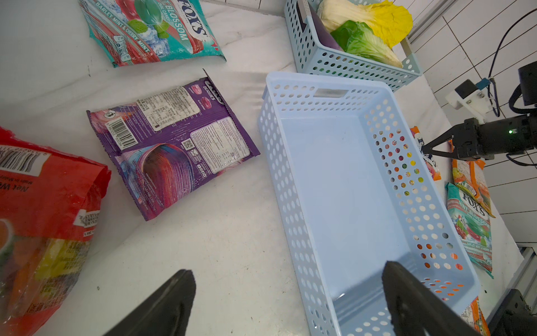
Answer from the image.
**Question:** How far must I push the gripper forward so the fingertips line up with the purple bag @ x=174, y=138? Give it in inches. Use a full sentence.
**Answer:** Looking down the gripper's axis, the fingertips are behind the purple bag @ x=174, y=138 by 6.1 in.

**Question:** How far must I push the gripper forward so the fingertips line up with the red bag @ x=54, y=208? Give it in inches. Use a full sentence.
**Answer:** Looking down the gripper's axis, the fingertips are behind the red bag @ x=54, y=208 by 2.2 in.

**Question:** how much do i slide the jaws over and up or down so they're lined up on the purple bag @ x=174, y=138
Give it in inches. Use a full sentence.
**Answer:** The alignment correction needed for the purple bag @ x=174, y=138 in the end effector's frame is 4.9 in to the left and 0.7 in up.

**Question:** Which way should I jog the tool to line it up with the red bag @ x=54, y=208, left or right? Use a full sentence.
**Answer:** In this image, the red bag @ x=54, y=208 sits on the gripper's left.

